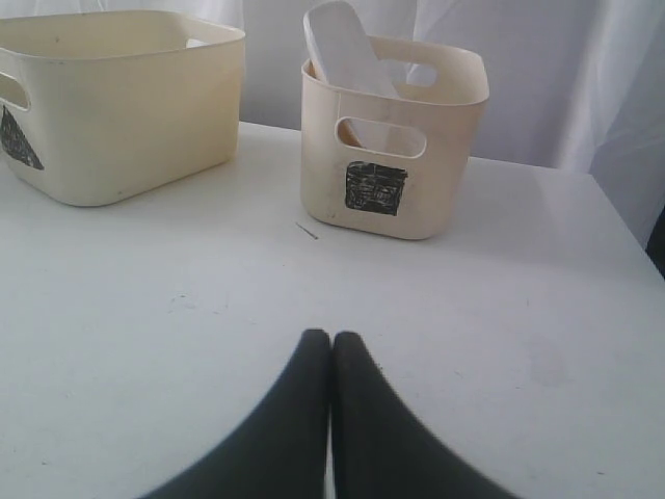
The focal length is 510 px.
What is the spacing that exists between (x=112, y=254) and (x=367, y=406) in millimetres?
439

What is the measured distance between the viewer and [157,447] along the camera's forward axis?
12.10 inches

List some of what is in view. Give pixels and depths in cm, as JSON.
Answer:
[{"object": "square bin", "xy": [442, 199], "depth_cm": 50.8}]

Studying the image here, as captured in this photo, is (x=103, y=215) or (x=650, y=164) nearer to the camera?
(x=103, y=215)

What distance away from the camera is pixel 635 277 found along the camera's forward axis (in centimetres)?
52.1

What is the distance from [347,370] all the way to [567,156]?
2.692 feet

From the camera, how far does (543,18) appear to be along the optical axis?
0.703 metres

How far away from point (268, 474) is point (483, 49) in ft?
2.501

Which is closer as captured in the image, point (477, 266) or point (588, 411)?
point (588, 411)

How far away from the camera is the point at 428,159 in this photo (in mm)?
472

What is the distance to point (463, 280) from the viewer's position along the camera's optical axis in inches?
19.18

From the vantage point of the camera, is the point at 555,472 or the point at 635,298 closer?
the point at 555,472

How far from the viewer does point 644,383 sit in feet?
1.289

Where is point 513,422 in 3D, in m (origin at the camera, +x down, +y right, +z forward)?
(0.131, 0.123, 0.349)

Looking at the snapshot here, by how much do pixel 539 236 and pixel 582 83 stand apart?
0.311 metres

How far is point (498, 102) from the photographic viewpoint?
2.539ft

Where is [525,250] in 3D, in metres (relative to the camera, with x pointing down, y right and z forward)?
(0.024, 0.207, 0.547)

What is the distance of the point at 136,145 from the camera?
0.519 m
